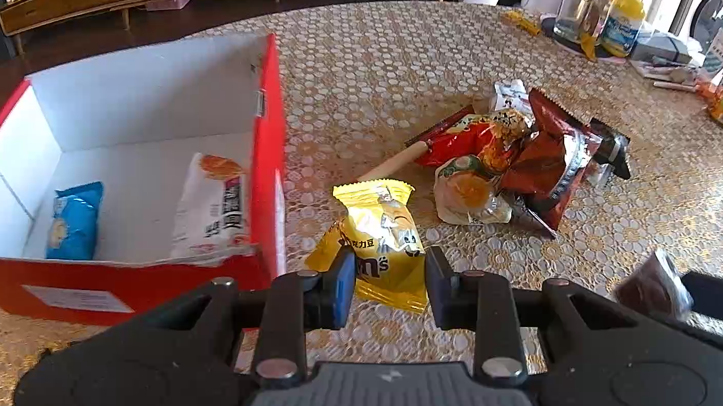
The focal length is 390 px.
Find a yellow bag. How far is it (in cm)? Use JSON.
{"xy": [378, 225], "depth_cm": 14.0}
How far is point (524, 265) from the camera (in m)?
0.28
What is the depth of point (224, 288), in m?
0.09
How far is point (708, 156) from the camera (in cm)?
40.4
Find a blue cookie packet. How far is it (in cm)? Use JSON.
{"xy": [73, 234], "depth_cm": 21.7}
